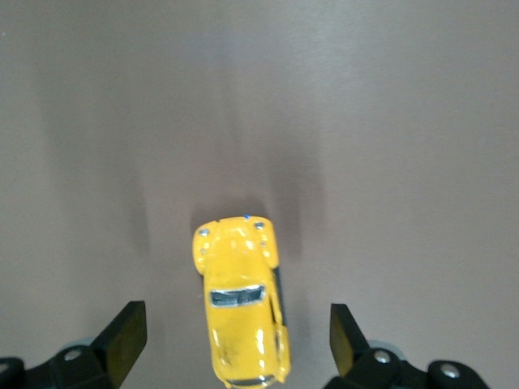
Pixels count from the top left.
gripper tip distance to the small bright yellow beetle car at (x=235, y=249):
32 millimetres
